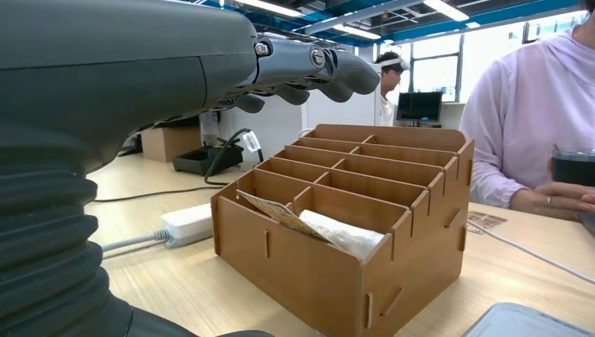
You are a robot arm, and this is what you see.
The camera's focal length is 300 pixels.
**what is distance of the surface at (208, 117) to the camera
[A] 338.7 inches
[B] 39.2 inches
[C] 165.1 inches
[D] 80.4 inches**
[B] 39.2 inches

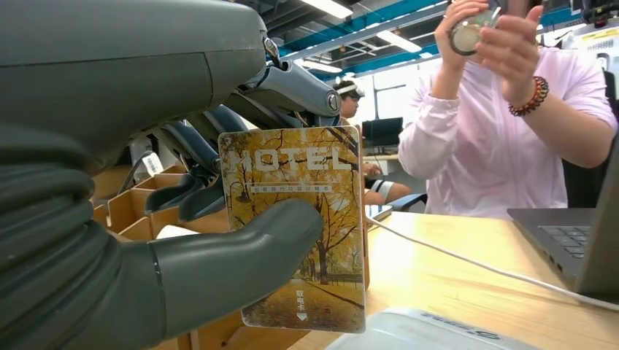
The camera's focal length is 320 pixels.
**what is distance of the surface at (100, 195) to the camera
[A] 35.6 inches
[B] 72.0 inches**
[A] 35.6 inches

